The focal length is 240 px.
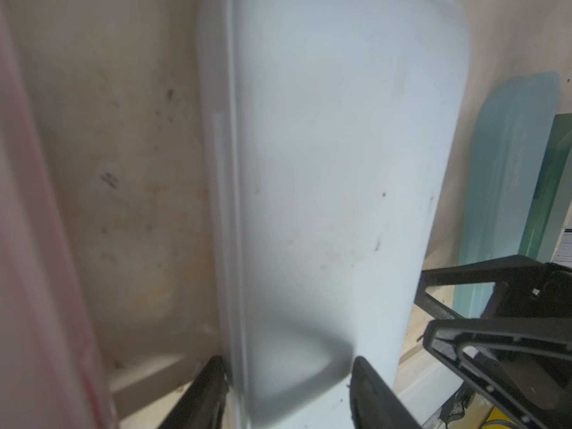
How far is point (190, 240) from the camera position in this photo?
0.072 meters

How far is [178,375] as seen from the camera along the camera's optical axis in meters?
0.083

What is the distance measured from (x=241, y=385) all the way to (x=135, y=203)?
0.060m

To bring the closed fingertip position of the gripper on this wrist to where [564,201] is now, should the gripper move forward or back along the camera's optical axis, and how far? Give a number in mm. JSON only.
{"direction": "forward", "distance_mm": 125}

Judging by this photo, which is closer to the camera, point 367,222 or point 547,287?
point 367,222

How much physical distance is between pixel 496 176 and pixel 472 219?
32 mm

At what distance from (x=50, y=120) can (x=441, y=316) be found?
0.653 ft

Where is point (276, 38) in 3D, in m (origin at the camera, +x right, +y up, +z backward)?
(-0.002, 0.034, -0.051)

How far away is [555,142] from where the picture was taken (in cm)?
20.3

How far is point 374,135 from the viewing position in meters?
0.068

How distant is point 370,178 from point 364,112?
17mm

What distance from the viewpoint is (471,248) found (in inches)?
7.22

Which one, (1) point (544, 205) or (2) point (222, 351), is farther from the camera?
(1) point (544, 205)

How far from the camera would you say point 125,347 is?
2.74 inches

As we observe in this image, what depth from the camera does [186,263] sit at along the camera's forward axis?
7.3 centimetres

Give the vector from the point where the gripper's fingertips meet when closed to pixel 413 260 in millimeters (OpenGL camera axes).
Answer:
(53, 37, -3)

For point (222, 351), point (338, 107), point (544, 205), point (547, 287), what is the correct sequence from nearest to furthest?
point (338, 107) < point (222, 351) < point (547, 287) < point (544, 205)

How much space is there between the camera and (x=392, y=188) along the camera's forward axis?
7.7cm

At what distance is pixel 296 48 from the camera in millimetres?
52

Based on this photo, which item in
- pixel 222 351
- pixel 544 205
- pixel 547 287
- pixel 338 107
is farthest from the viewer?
pixel 544 205

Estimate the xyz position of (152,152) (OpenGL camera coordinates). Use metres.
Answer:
(-0.034, 0.015, -0.061)

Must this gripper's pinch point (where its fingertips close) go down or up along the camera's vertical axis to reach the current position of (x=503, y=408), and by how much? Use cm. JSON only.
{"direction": "down", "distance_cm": 2.9}

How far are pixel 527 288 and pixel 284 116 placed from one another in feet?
0.593

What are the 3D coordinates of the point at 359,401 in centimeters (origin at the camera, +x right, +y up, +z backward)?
(2.4, -5.9, -7.9)

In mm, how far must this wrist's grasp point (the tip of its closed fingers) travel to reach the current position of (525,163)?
200

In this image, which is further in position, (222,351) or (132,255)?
(222,351)

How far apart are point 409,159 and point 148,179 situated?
0.078 m
